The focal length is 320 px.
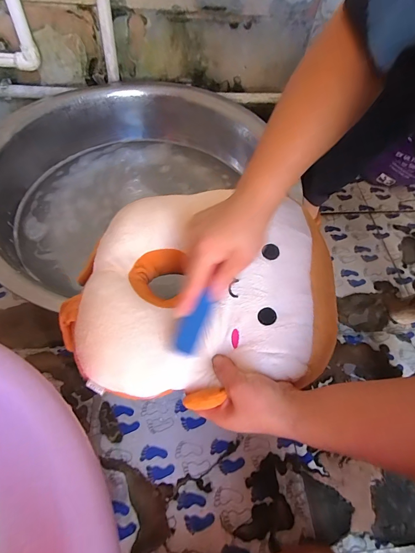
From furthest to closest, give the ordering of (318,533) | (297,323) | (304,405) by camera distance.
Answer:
(318,533) > (297,323) > (304,405)

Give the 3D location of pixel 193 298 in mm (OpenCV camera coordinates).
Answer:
(-14, 23, 327)

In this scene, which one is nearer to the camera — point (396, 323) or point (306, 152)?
point (306, 152)

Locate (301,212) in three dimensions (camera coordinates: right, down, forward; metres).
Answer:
(0.111, -0.075, 0.379)

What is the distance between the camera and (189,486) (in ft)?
1.441

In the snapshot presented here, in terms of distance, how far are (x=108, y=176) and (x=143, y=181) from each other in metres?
0.077

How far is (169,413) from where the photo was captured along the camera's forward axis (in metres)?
0.493

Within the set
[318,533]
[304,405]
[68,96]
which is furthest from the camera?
[68,96]

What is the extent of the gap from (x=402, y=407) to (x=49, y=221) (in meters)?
0.617

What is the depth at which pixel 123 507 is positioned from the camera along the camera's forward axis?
1.385 feet

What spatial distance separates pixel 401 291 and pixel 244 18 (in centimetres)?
66.9

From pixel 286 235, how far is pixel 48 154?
22.79 inches

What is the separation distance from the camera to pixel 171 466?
0.453 meters

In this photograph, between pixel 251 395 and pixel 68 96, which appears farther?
pixel 68 96

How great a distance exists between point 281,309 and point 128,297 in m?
0.170

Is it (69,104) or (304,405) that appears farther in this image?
(69,104)

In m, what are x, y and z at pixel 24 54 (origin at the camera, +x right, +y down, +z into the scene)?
(-0.388, -0.468, 0.677)

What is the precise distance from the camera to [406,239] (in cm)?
73.4

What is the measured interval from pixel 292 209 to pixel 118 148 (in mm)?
538

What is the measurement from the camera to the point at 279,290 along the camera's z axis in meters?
0.350

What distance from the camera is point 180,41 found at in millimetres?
718

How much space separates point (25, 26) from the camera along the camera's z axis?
64.7 centimetres

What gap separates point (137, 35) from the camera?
0.701 meters
